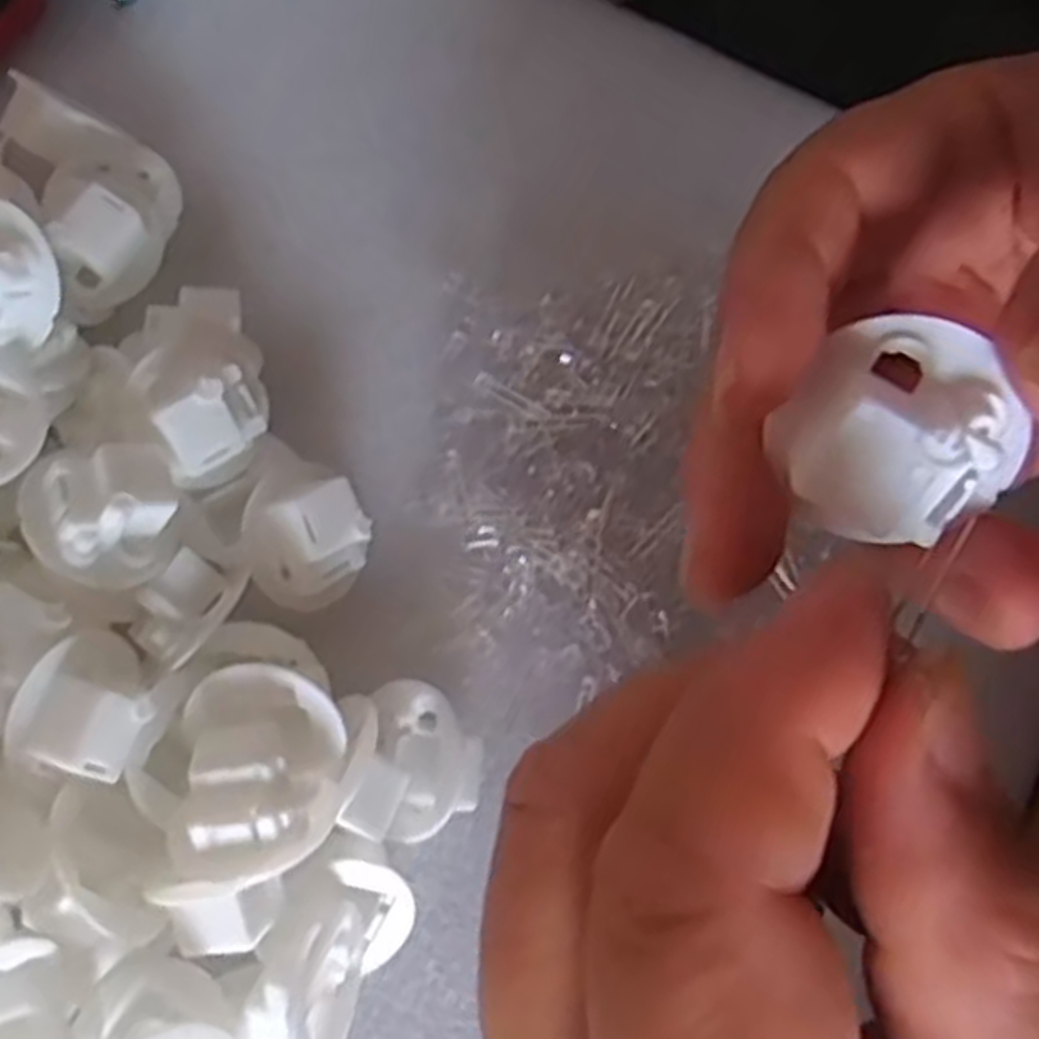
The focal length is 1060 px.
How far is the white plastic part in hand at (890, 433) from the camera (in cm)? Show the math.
Endpoints: (763, 435), (1034, 433)
Actual size ~ 3.6 cm
Size in the image = sqrt((1034 - 763)**2 + (435 - 433)**2) = 271 px
Distance = focal length * actual size / size in the image = 1060 * 3.6 / 271 = 14.1 cm
